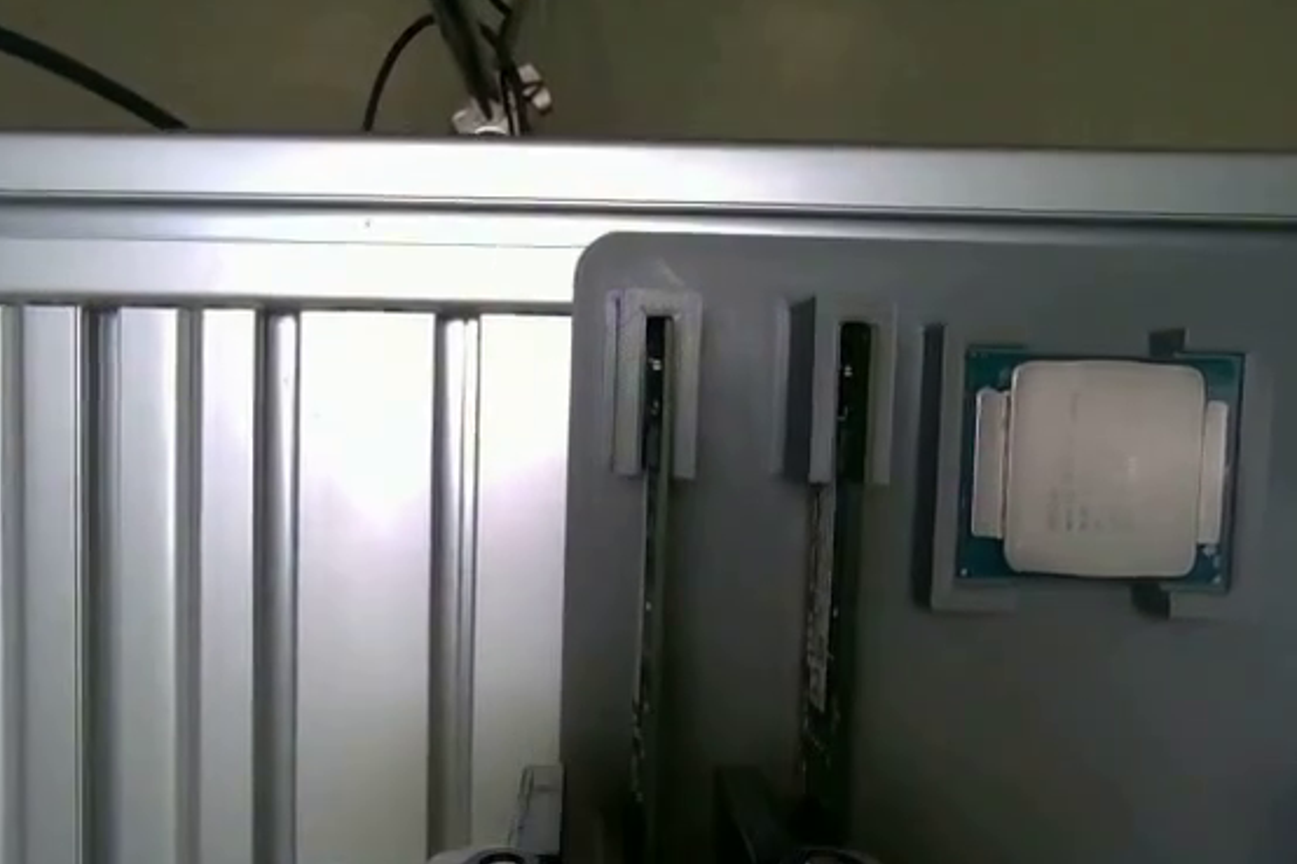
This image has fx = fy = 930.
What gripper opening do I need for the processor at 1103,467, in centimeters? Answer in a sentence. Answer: A grasp on the processor at 1103,467 requires a jaw opening of about 5.2 centimeters.
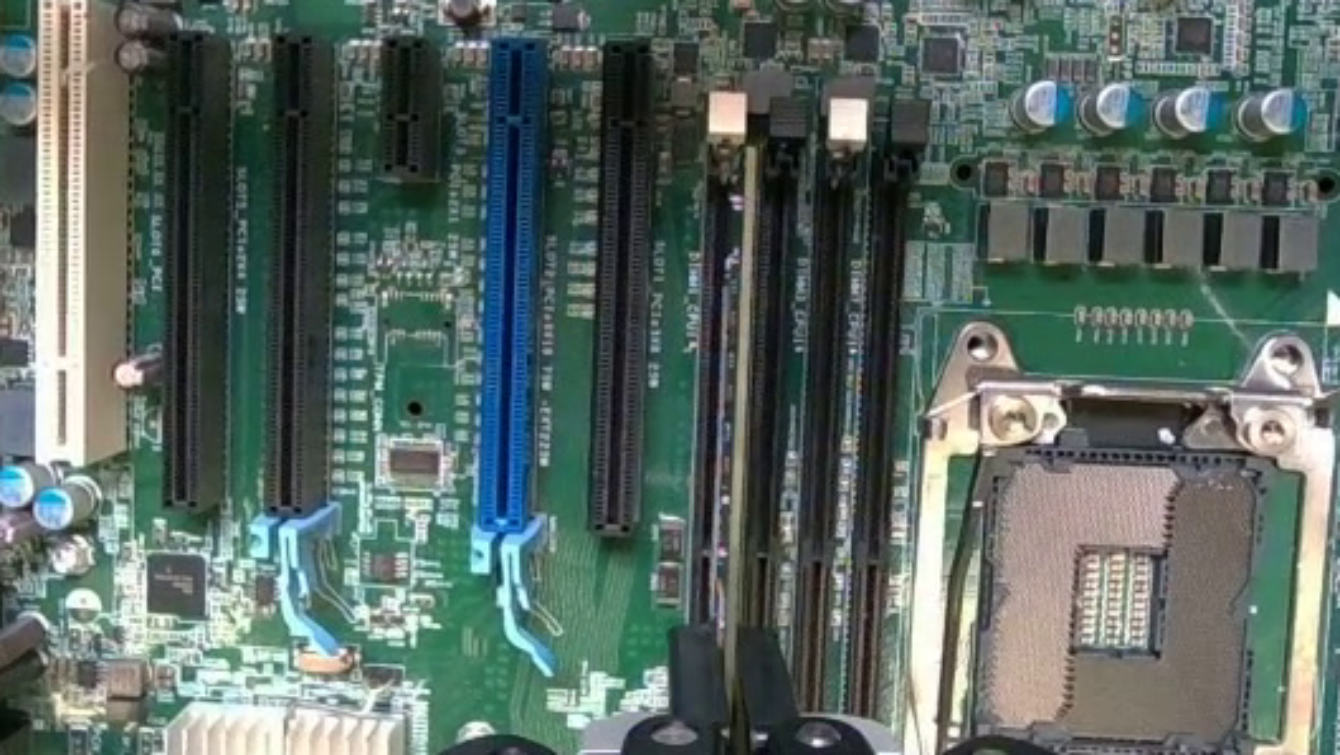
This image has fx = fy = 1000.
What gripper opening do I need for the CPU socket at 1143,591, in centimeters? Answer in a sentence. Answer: A grasp on the CPU socket at 1143,591 requires a jaw opening of about 5.0 centimeters.
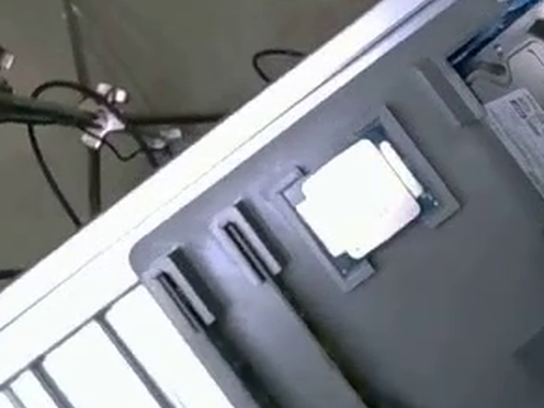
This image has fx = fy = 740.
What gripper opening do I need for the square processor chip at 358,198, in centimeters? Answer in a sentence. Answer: A grasp on the square processor chip at 358,198 requires a jaw opening of about 5.1 centimeters.
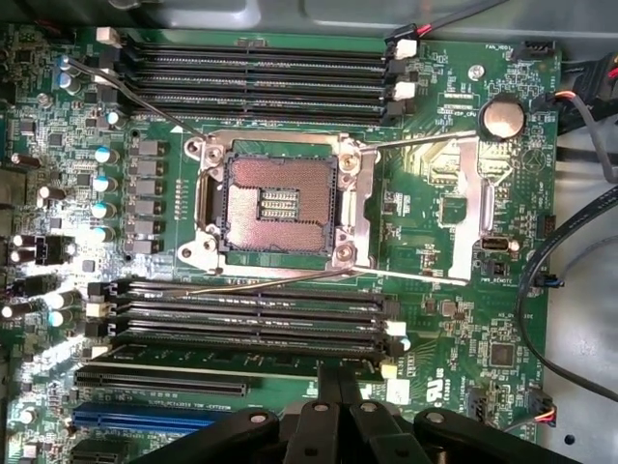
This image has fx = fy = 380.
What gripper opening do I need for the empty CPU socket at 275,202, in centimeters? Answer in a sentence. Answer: A grasp on the empty CPU socket at 275,202 requires a jaw opening of about 5.8 centimeters.
